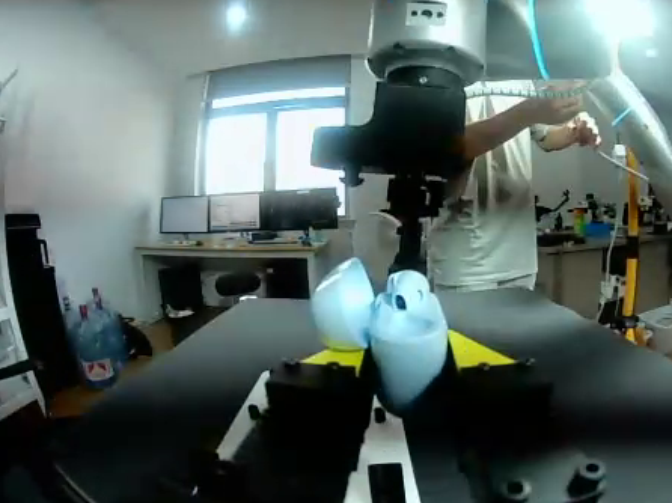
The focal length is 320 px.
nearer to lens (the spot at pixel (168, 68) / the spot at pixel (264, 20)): the spot at pixel (264, 20)
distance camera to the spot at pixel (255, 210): 2.5 m
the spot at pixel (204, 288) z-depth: 2.7 m
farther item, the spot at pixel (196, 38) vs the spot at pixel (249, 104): the spot at pixel (249, 104)
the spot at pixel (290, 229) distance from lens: 2.5 m
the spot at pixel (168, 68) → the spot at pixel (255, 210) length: 1.9 m
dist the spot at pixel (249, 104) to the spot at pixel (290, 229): 1.5 m
